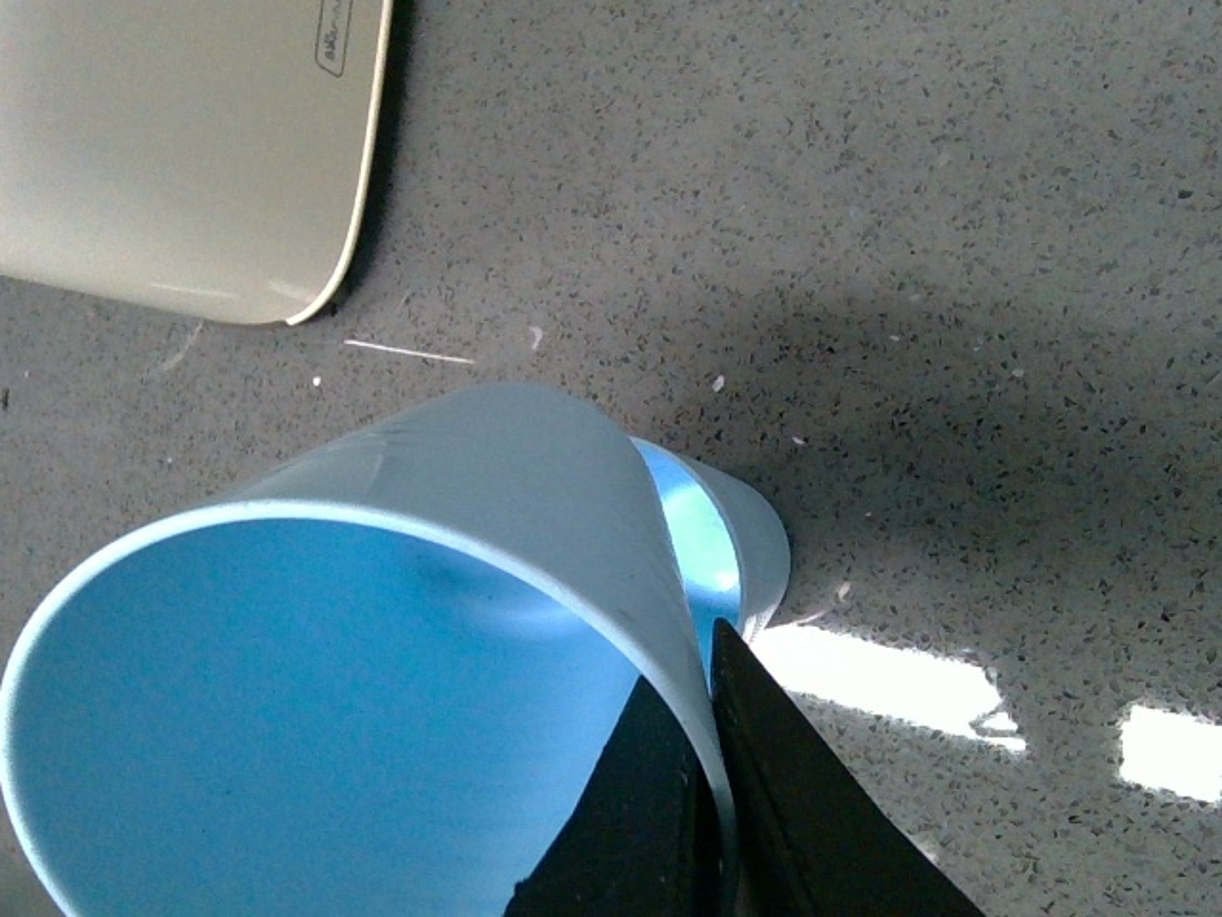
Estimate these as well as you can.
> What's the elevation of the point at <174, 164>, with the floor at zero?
roughly 9.2 centimetres
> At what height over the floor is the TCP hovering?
roughly 16.0 centimetres
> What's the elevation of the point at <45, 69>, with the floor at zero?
roughly 13.3 centimetres
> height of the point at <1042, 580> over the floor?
roughly 0.0 centimetres
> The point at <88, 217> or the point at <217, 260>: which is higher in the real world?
the point at <88, 217>
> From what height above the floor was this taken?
roughly 25.3 centimetres
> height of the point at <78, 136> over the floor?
roughly 12.1 centimetres
